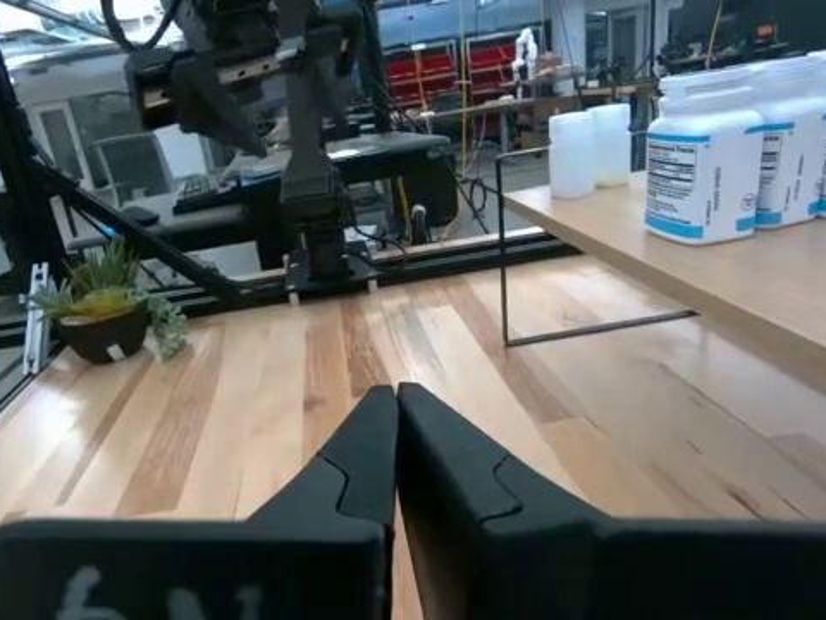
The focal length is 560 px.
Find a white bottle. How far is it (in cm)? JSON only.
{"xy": [704, 147], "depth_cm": 27.7}
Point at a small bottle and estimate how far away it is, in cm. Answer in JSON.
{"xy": [570, 126], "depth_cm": 42.7}
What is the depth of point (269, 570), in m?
0.036
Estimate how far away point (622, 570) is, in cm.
3.6
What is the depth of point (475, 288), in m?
0.704
